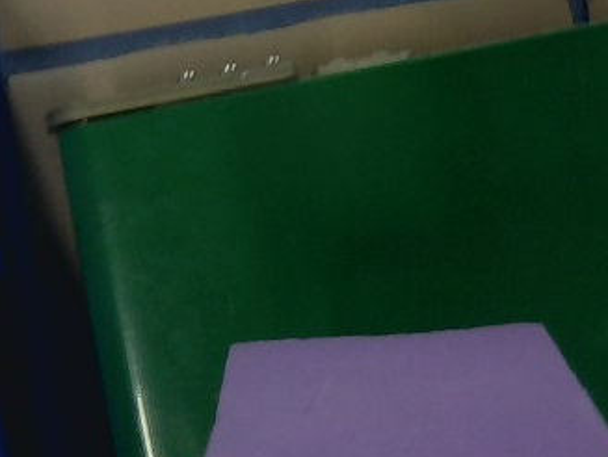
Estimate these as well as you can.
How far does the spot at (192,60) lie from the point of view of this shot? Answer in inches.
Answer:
Maybe 13.1 inches.
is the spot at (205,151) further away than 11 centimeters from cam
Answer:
yes
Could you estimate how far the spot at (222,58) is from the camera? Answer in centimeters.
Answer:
Depth: 33.4 centimeters.
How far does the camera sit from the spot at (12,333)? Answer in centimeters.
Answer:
Close to 32.1 centimeters.
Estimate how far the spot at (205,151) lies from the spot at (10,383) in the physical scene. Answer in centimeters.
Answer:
12.4 centimeters
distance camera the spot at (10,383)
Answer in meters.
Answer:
The spot at (10,383) sits about 0.319 meters away.
